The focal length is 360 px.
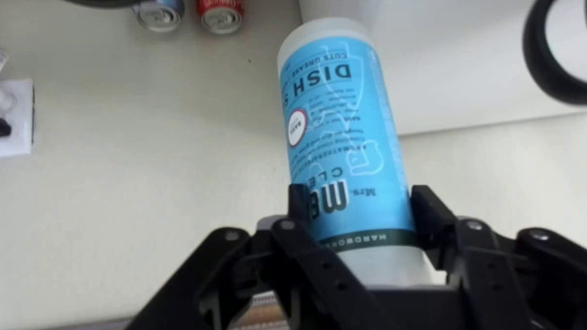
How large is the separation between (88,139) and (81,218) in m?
0.10

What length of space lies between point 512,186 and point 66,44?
617 mm

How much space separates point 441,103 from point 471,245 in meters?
0.30

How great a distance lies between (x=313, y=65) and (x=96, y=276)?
37.3cm

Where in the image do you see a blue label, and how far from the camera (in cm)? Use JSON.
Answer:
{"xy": [342, 120], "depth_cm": 16.4}

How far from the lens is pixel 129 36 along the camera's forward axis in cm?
50.0

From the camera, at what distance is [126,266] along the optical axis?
1.356 ft

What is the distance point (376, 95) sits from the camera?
0.575 feet

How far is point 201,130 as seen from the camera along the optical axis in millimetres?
465

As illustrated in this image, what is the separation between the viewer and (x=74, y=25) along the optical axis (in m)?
0.50

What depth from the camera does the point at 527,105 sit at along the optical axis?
0.42 meters

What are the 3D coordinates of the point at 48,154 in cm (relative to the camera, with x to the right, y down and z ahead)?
(-30.5, -1.3, 44.6)

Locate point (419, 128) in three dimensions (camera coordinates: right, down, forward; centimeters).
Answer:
(15.6, -4.6, 44.7)

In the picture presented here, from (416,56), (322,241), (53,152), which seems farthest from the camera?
(53,152)

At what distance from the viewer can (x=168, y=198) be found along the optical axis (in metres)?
0.44

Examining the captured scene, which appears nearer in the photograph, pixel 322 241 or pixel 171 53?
pixel 322 241

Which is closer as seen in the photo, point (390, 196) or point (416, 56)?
point (390, 196)

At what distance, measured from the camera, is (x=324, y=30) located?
187mm
